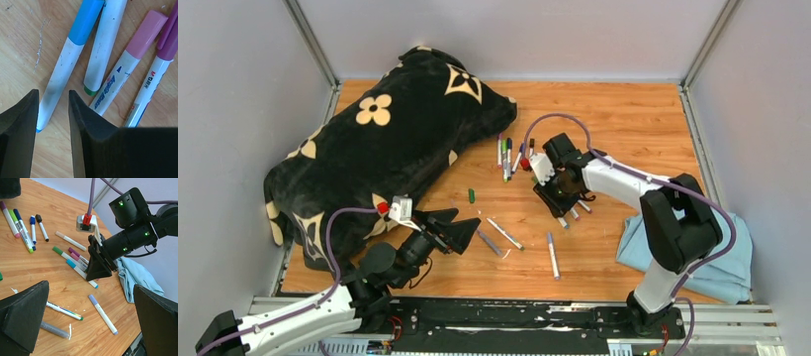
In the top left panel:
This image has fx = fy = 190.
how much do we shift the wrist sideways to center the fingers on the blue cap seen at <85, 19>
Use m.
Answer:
Right: 0.021 m.
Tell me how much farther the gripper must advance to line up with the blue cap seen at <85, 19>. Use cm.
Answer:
Around 1.7 cm.
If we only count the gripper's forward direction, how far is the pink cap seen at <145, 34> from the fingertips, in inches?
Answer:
Around 0.5 in.
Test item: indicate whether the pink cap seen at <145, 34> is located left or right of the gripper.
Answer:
Right.
